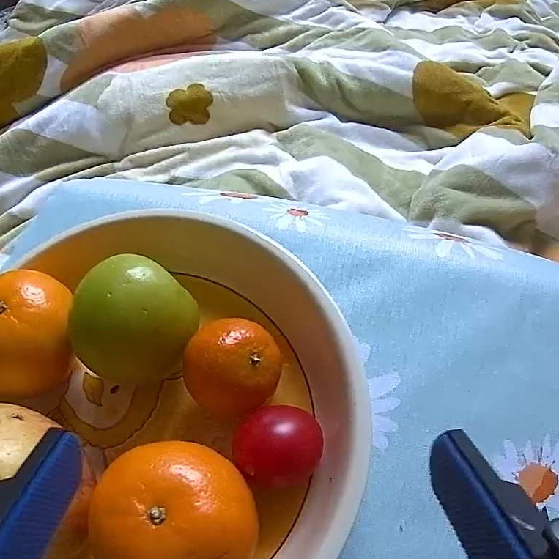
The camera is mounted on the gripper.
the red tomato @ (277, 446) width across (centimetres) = 3.2
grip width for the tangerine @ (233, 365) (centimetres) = 3.7
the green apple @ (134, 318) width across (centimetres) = 4.9
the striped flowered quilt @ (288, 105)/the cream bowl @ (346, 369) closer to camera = cream bowl
